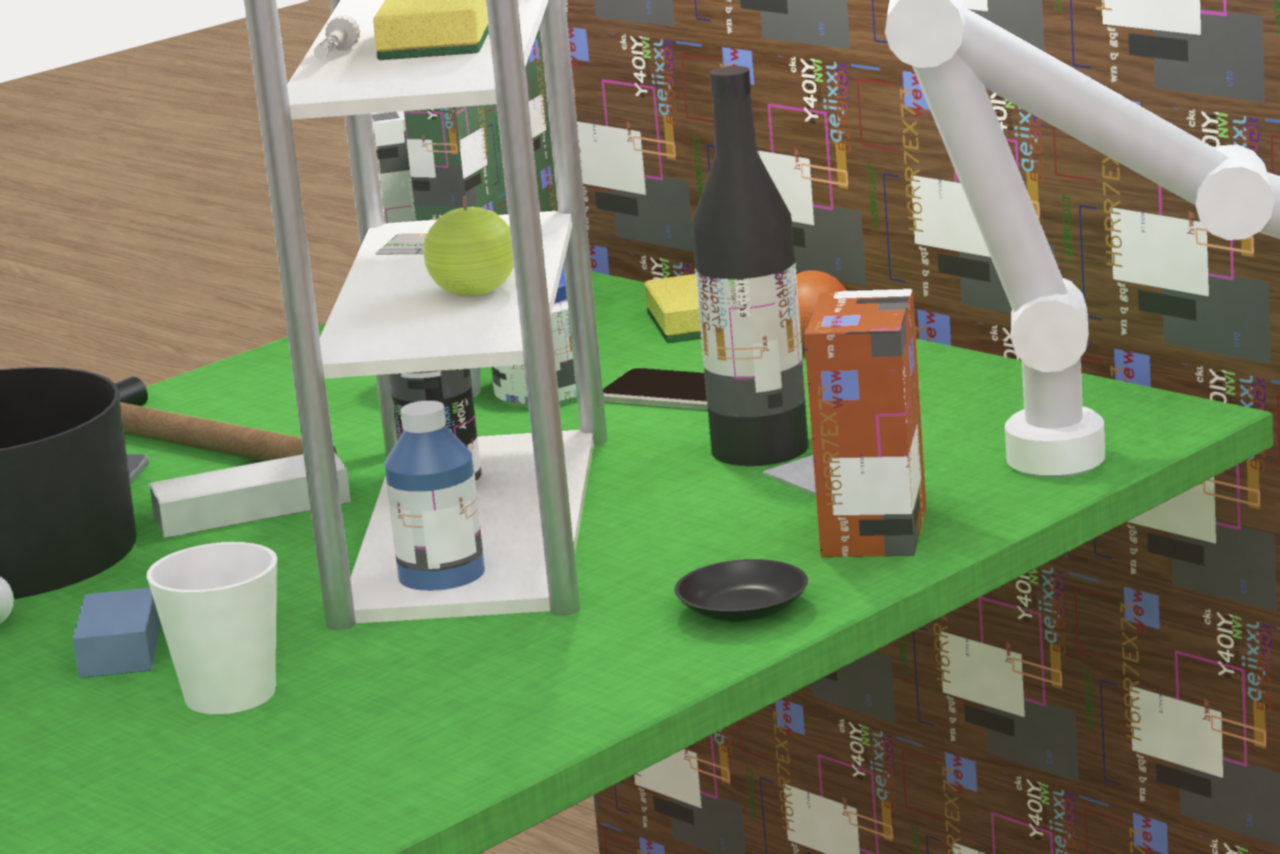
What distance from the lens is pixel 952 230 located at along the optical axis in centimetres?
267.8

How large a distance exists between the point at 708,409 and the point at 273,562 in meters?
0.485

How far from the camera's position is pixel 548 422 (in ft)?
7.025

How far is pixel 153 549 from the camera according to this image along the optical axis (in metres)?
2.379

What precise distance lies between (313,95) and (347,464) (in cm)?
48.5

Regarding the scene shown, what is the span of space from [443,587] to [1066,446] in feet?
1.564

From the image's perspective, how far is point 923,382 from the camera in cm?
258.5

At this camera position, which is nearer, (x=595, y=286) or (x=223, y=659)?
(x=223, y=659)

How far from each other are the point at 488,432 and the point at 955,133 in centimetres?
49.5

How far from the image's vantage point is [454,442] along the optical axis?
2214 millimetres

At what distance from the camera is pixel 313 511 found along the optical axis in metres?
2.173

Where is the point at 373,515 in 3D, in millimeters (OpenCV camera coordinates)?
(-199, 66, 2378)

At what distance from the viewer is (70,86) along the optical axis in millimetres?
7343

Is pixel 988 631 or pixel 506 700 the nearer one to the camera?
pixel 506 700

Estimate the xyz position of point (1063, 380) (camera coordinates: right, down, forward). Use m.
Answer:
(0.312, -0.034, 2.341)

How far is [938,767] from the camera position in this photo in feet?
9.468

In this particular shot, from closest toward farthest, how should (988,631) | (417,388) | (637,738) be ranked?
(637,738) < (417,388) < (988,631)
